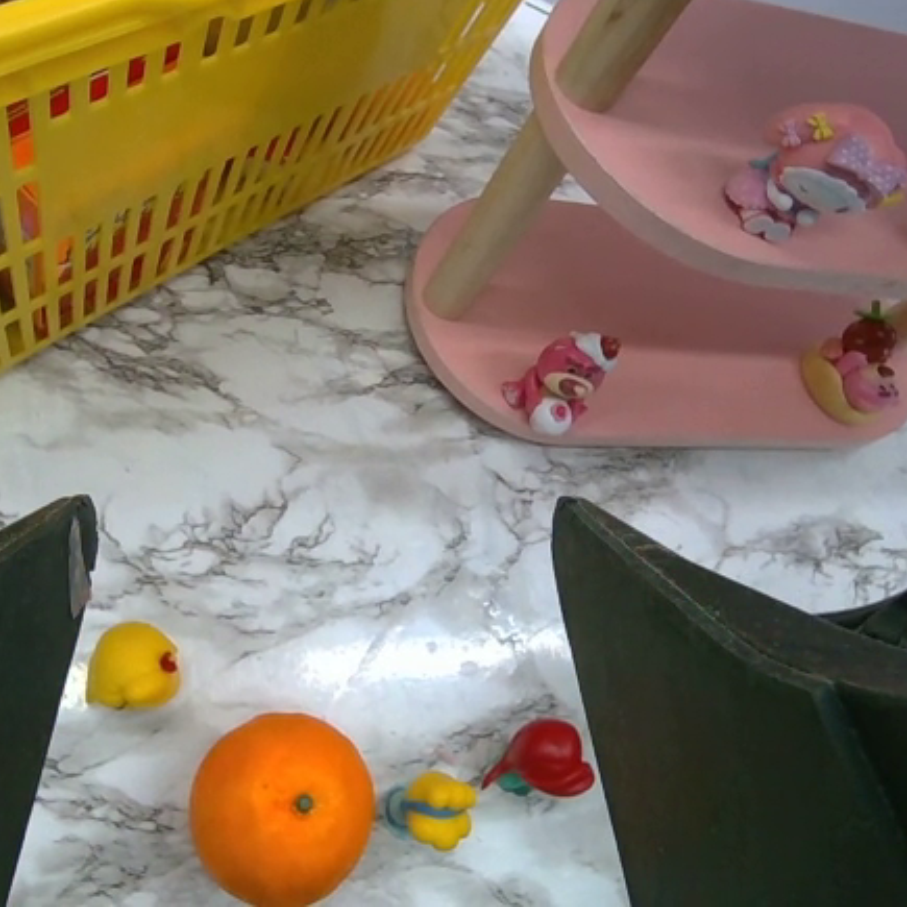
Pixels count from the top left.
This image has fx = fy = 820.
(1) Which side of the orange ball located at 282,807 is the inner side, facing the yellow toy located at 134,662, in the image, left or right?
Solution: left
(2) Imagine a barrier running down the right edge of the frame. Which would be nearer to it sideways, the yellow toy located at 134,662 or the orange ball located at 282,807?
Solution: the orange ball
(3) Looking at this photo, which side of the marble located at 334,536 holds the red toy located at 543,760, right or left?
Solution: right
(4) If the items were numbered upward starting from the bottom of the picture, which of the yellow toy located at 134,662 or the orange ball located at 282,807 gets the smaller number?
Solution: the orange ball
